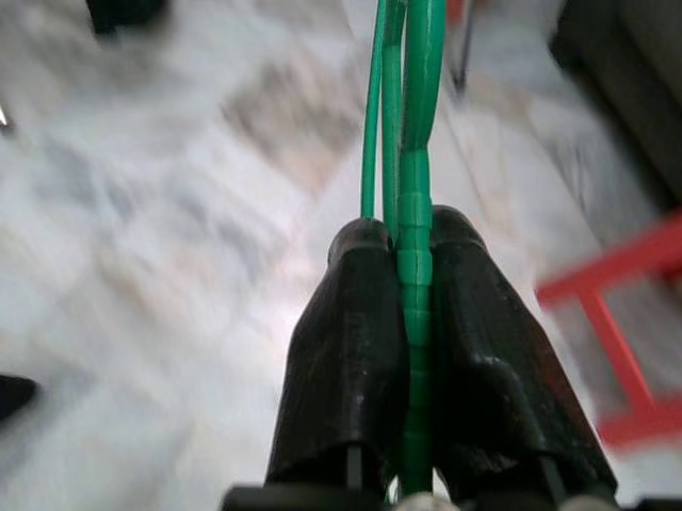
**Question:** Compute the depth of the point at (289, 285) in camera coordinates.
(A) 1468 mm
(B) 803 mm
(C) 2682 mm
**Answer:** B

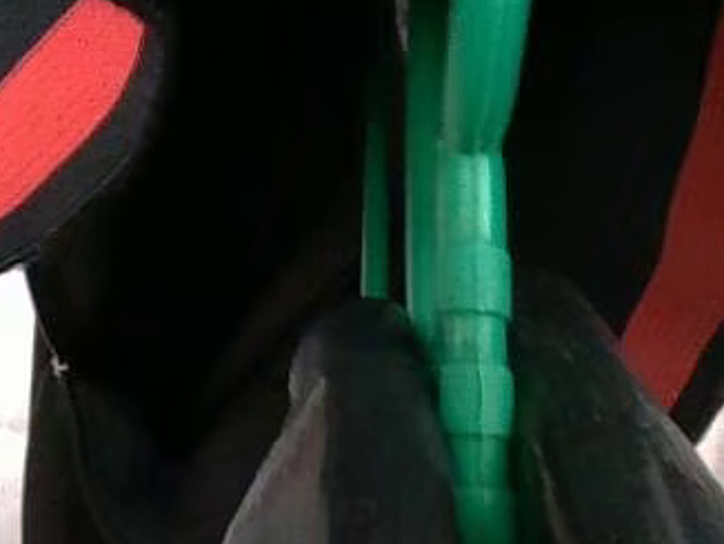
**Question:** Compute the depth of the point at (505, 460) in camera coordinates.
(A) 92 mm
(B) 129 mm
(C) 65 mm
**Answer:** C

